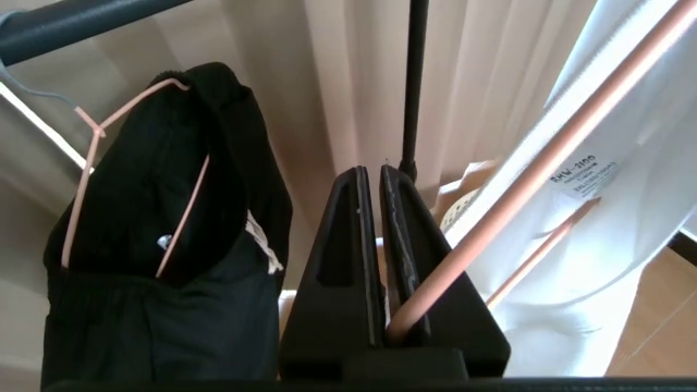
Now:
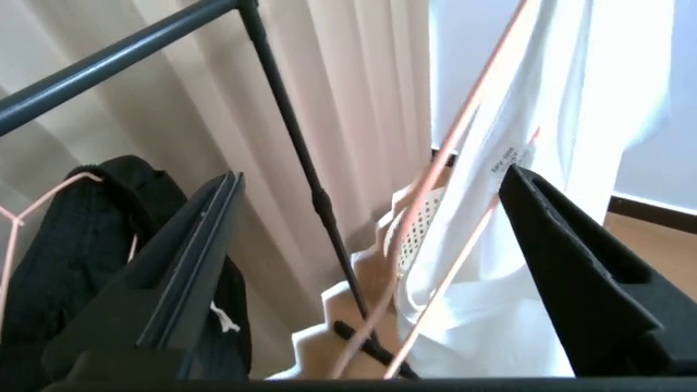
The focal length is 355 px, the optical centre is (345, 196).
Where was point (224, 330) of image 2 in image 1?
[271, 271]
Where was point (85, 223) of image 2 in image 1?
[164, 138]
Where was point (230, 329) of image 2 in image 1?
[276, 269]
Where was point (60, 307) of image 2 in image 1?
[124, 225]
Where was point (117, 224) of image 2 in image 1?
[195, 144]
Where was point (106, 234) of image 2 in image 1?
[182, 153]
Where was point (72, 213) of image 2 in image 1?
[154, 125]
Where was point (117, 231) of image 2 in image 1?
[191, 149]
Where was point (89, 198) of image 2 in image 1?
[172, 109]
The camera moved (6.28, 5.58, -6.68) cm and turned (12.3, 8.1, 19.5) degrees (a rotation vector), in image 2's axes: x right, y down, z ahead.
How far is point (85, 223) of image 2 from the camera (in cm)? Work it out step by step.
Same point in image 1: (164, 138)
Lens distortion: small
Without the rotation = (164, 138) rotated by (-12.3, -8.1, -19.5) degrees = (98, 291)
Disparity in y = 291 − 223 = 68 px
Pixels from centre = 291 − 196 = 95 px
Depth = (focal length × move down − pixels from centre × move ahead) ÷ disparity = (355 × 5.58 − 95 × (-6.68)) ÷ 68 = (1980.9 − (-634.6)) ÷ 68 = 2615.5 ÷ 68 = 38.5 cm
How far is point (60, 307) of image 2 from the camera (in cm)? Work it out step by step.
Same point in image 1: (124, 225)
Lens distortion: small
Without the rotation = (124, 225) rotated by (-12.3, -8.1, -19.5) degrees = (70, 408)
Disparity in y = 408 − 307 = 101 px
Pixels from centre = 408 − 196 = 212 px
Depth = (focal length × move down − pixels from centre × move ahead) ÷ disparity = (355 × 5.58 − 212 × (-6.68)) ÷ 101 = (1980.9 − (-1416.16)) ÷ 101 = 3397.06 ÷ 101 = 33.6 cm
